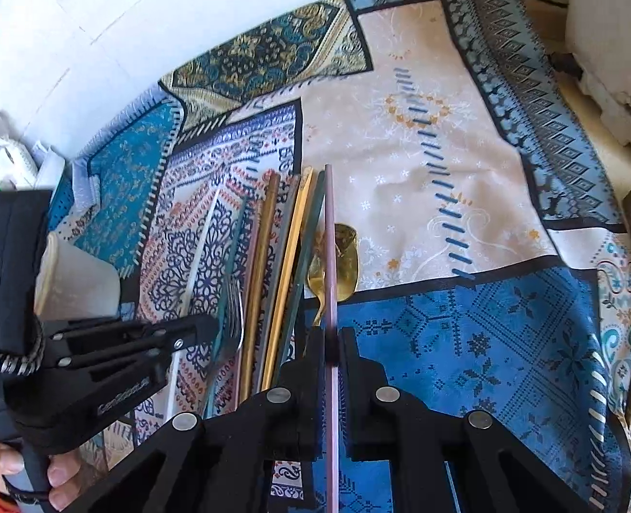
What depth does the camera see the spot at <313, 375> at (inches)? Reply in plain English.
The spot at <313, 375> sits 3.4 inches from the camera.
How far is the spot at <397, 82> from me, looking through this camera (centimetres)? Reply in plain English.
The spot at <397, 82> has a depth from the camera of 23.0 centimetres.
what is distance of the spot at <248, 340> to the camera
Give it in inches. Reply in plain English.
The spot at <248, 340> sits 7.4 inches from the camera.
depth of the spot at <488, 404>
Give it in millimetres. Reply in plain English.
From the viewpoint of this photo, the spot at <488, 404> is 127 millimetres away.
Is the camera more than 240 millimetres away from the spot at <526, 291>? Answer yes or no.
No
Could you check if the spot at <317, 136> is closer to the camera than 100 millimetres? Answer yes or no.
No
